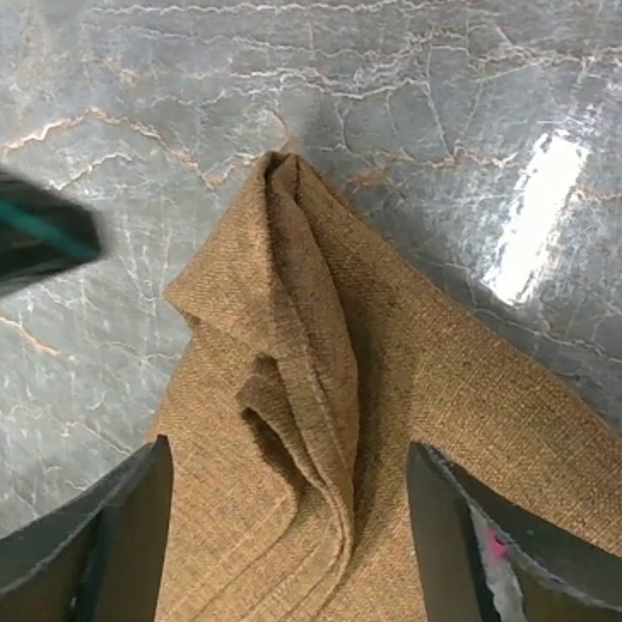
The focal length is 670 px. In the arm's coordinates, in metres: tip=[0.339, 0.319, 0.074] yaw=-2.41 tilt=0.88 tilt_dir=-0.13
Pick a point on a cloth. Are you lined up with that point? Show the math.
Cloth: at (328, 359)
Where the gripper would land if it went straight down: (396, 407)
Error right in the image: about -0.012 m
Error up in the image: about 0.015 m
Image right, in the arm's axes = (cos(yaw), sin(yaw)) = (cos(-2.41), sin(-2.41)) = (-0.744, -0.668)
Image up, in the arm's axes = (-sin(yaw), cos(yaw)) = (0.668, -0.744)
Move = error right * image right + error up * image up = -0.012 * (-0.744, -0.668) + 0.015 * (0.668, -0.744) = (0.019, -0.003) m
Goal = tip + move = (0.339, 0.319) + (0.019, -0.003) = (0.358, 0.316) m
Distance to move = sqrt(0.019^2 + (-0.003)^2) = 0.019 m
Lined up (within 0.02 m)? 0.019 < 0.02, so yes
